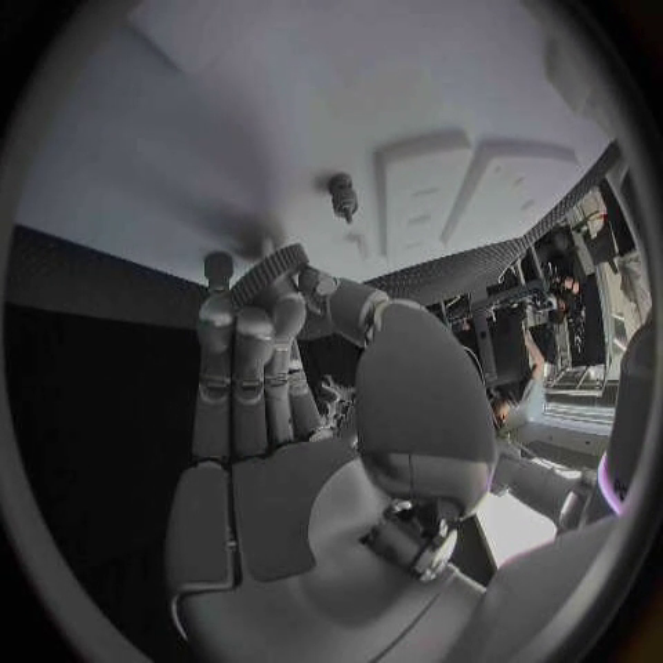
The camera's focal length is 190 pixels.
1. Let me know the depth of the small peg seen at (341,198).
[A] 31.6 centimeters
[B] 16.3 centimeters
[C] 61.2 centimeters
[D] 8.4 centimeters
D
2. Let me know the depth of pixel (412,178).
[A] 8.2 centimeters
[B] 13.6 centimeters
A
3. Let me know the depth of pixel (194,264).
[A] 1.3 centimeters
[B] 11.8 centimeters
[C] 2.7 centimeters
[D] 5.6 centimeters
B
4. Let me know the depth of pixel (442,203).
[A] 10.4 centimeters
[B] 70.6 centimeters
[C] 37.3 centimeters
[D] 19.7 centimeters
A
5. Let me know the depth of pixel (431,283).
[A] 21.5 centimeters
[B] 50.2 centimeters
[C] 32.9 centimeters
C
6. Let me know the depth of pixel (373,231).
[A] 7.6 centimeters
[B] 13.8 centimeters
B
